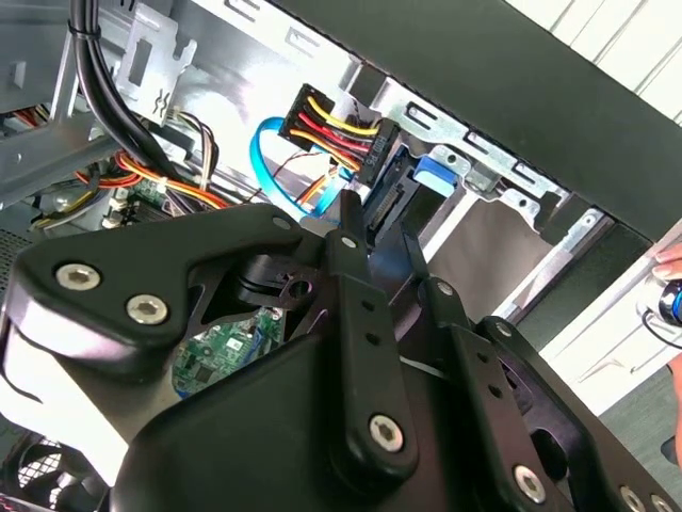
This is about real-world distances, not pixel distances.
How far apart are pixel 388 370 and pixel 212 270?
4.2cm

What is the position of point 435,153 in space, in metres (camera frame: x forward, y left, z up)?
(0.163, -0.037, 0.039)

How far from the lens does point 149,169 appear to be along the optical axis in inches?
9.30

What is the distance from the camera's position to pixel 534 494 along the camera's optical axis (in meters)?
0.065

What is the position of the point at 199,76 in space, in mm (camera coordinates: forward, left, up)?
(303, 102, 128)

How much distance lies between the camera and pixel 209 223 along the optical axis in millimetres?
95

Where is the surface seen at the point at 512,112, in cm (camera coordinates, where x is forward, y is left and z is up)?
(14.0, -5.8, 4.7)

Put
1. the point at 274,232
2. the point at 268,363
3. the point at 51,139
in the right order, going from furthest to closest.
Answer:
the point at 51,139, the point at 274,232, the point at 268,363

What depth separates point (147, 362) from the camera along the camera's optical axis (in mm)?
66

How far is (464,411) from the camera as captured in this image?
81 millimetres

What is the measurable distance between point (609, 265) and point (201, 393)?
0.163 m

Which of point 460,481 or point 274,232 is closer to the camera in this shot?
point 460,481

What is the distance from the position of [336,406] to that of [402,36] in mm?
115

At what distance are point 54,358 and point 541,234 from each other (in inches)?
6.38

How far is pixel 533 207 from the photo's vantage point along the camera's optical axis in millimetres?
170

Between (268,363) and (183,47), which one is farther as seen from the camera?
(183,47)

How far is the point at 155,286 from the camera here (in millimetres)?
73

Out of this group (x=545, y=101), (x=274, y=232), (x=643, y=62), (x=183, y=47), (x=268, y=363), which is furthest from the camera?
(x=643, y=62)

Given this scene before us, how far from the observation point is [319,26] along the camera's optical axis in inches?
5.21

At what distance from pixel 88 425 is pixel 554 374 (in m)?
0.104

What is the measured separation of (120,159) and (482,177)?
0.663 ft

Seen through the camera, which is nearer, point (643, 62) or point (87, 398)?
point (87, 398)

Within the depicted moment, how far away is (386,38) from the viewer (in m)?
0.133
